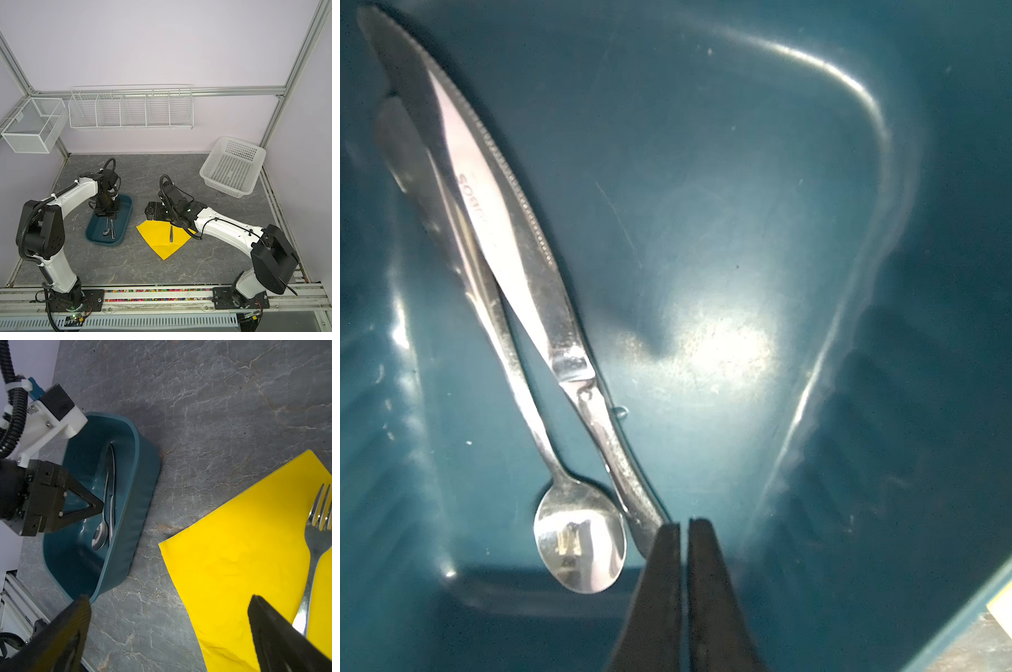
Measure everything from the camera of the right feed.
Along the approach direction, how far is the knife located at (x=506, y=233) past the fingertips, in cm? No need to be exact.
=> 4 cm
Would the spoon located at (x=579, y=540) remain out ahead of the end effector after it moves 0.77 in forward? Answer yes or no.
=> yes
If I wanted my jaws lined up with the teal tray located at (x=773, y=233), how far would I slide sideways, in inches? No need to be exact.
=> right 1 in
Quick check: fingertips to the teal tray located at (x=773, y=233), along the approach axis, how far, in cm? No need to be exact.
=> 5 cm
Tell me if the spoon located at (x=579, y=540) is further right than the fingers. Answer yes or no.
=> no
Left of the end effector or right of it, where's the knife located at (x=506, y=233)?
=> left
